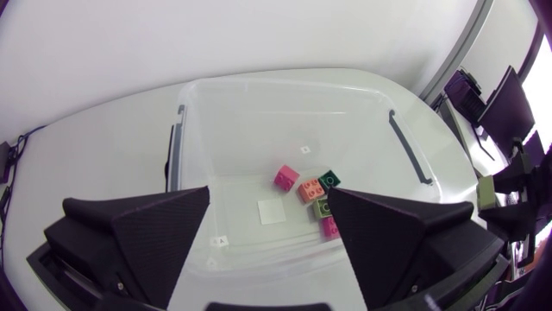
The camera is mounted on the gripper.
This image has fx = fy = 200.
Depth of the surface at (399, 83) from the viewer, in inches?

About 37.4 inches

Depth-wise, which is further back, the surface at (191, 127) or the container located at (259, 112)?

The container located at (259, 112)

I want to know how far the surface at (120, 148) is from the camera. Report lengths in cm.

About 30.8 centimeters

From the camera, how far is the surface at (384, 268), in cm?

About 5.1 centimeters

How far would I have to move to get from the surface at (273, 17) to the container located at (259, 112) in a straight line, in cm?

About 32.0 centimeters

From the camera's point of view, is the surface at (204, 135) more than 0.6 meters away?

No

